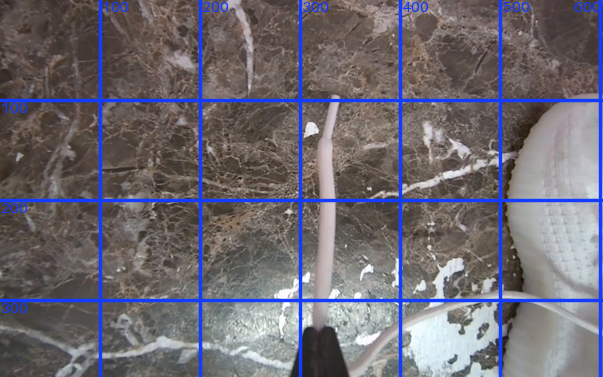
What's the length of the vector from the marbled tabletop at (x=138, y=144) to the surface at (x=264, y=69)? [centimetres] 8.3
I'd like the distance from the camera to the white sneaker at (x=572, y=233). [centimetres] 18.7
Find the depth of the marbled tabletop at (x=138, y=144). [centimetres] 17.0
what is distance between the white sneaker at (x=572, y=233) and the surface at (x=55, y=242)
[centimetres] 32.1
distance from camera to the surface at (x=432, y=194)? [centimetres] 20.8
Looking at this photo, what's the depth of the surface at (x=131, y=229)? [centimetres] 17.7
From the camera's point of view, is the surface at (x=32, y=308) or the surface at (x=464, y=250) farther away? surface at (x=464, y=250)
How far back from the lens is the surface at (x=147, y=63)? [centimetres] 16.4
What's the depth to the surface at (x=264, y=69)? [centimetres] 17.5
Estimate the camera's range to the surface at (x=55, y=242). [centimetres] 17.1
